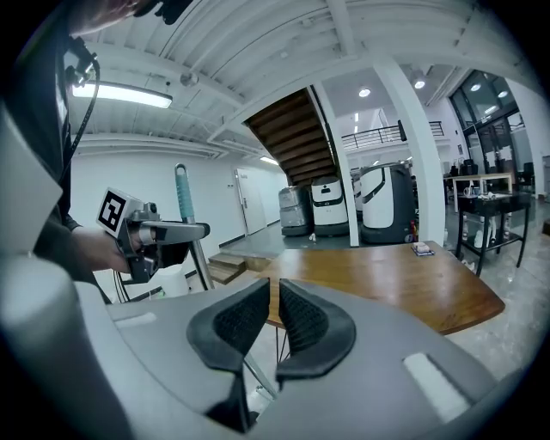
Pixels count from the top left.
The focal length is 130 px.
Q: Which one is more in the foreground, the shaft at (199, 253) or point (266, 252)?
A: shaft at (199, 253)
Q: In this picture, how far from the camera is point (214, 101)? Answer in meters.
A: 1.55
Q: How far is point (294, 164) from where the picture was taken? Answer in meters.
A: 3.03
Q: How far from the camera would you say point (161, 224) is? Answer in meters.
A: 0.16
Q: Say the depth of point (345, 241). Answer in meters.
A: 1.89
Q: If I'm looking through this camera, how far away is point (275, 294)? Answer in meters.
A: 0.49
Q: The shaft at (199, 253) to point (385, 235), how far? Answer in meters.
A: 1.95
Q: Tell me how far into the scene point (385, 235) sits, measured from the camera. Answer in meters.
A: 1.37
